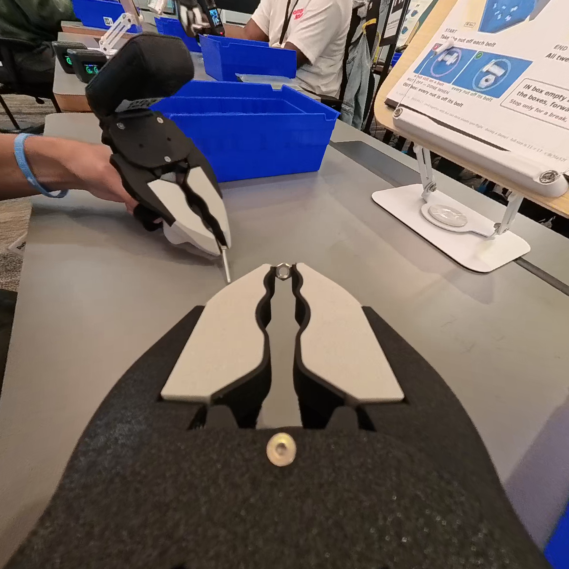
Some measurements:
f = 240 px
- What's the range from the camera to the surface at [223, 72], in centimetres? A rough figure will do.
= 78
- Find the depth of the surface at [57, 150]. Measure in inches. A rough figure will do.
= 10
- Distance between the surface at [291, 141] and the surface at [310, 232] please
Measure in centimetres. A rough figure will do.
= 18
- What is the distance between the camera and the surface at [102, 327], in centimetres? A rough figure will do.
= 21
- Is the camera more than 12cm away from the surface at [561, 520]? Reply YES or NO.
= YES
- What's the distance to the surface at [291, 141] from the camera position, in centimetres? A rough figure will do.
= 41
